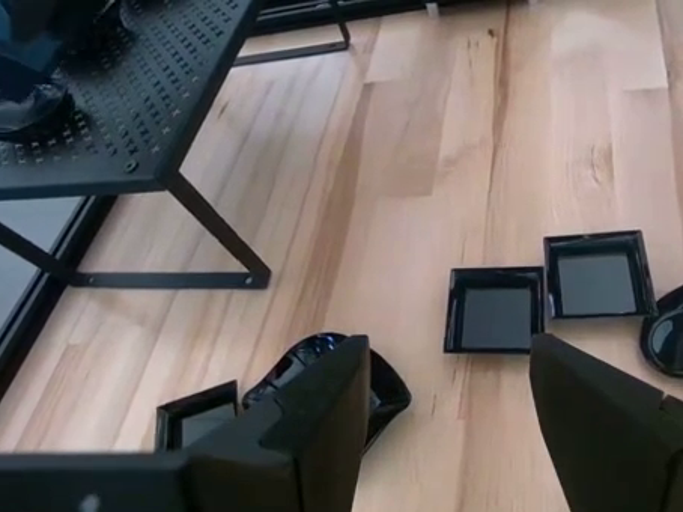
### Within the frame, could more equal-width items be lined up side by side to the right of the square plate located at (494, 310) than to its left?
no

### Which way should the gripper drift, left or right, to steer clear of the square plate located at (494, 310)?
left

